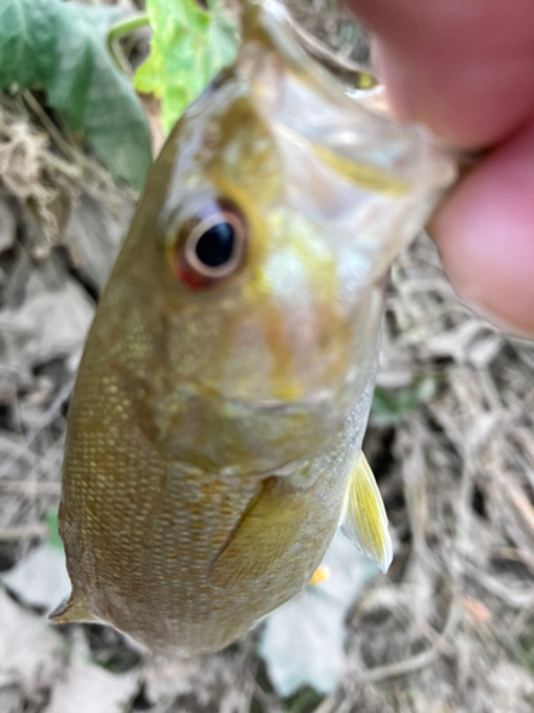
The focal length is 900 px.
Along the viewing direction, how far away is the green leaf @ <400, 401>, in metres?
0.306 metres
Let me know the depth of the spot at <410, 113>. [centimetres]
11.8 centimetres
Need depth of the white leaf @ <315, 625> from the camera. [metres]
0.284 metres
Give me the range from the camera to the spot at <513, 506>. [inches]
13.2 inches
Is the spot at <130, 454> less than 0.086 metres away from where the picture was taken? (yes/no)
No
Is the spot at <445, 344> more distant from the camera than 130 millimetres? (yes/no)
Yes
